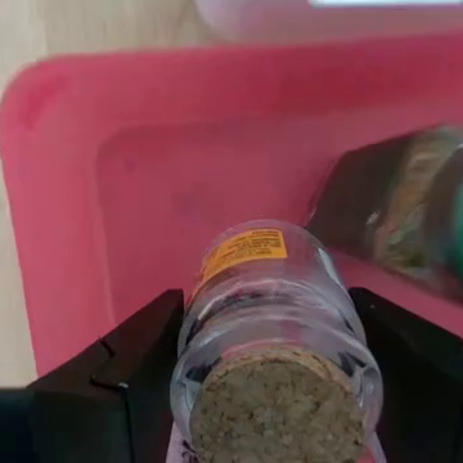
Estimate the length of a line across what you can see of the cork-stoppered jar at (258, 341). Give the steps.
Real size ≈ 3.6 cm
Edges: (178, 341), (365, 341)
Size in pixels = 365 − 178 = 187 px
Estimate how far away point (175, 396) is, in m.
0.073
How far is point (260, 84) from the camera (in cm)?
18.6
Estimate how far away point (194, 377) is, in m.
0.071
